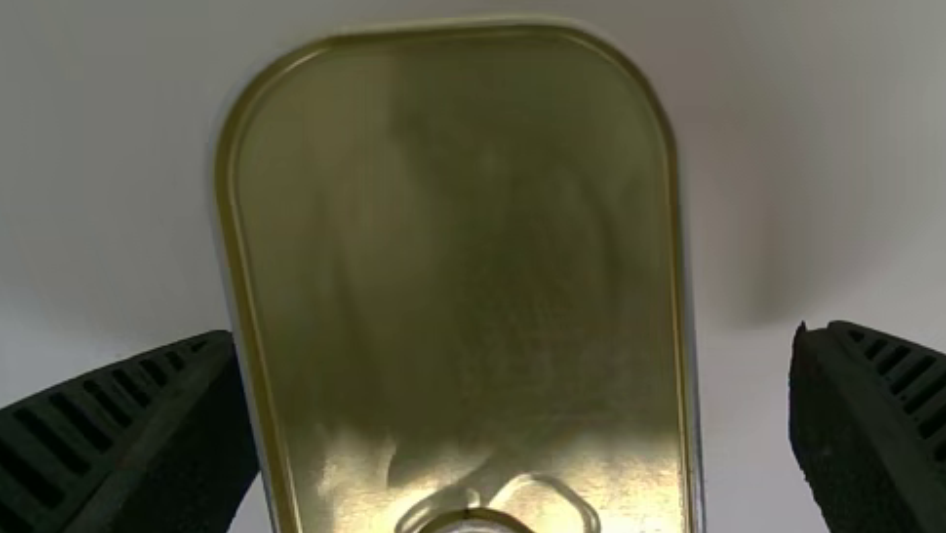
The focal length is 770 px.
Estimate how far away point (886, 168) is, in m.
0.143
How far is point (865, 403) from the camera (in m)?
0.093
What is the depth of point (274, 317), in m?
0.093
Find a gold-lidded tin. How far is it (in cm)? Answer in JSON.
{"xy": [447, 258], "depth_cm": 9.3}
